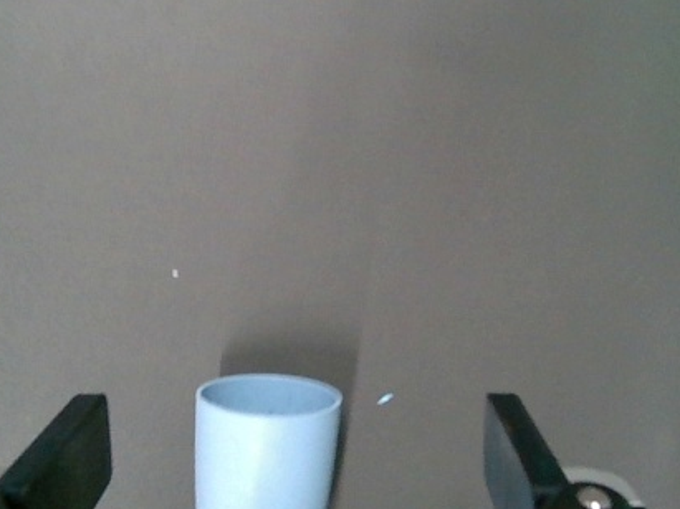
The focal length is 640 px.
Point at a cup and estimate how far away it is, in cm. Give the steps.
Location: (265, 473)
Opposite edges: (196, 479), (331, 479)
Apparent size = 331 - 196 = 135 px
Real size ≈ 6.8 cm
Depth = focal length × real size / apparent size = 640 × 6.8 / 135 = 32.2 cm
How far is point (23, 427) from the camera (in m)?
0.358
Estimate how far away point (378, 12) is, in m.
0.425
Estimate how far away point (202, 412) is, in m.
0.321
